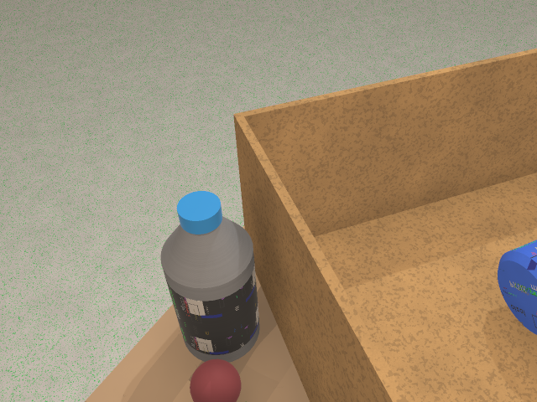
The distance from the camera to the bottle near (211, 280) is 32.8 centimetres.
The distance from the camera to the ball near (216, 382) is 35.0 centimetres.
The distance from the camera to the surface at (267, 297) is 44.3 centimetres.
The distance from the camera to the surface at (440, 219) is 51.5 centimetres.
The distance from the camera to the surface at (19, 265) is 142.8 centimetres.
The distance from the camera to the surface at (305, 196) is 45.6 centimetres.
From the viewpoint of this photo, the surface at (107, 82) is 224.5 centimetres away.
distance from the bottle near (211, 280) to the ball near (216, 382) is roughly 8.3 centimetres
